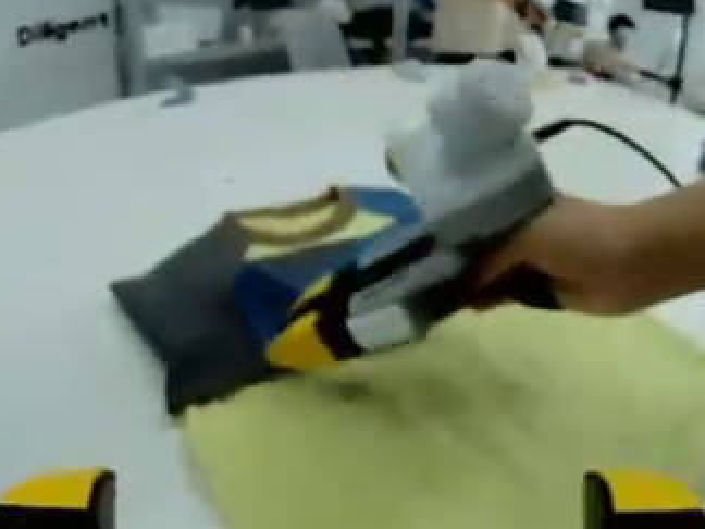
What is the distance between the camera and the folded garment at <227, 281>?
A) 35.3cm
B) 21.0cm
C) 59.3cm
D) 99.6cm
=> A) 35.3cm
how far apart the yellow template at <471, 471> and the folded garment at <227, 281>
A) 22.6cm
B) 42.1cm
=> A) 22.6cm
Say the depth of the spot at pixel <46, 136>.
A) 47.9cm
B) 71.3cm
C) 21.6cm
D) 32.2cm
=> B) 71.3cm
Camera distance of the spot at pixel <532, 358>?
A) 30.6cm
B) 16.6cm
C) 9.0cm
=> A) 30.6cm
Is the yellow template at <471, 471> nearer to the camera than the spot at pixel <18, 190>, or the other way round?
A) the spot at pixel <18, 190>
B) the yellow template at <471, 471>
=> B) the yellow template at <471, 471>
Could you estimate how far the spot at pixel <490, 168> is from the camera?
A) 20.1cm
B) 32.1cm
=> A) 20.1cm
